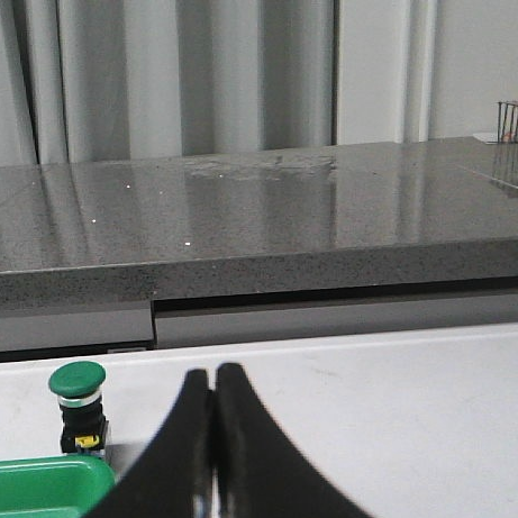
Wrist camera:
I can touch the green tray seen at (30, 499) with my fingertips by moving 123 mm to the left, 211 mm down and 193 mm forward.
The approach-axis offset between the TCP and the green button is 227 mm.
The left/right displacement of the green button relative to the tool tip is 96 mm to the left.
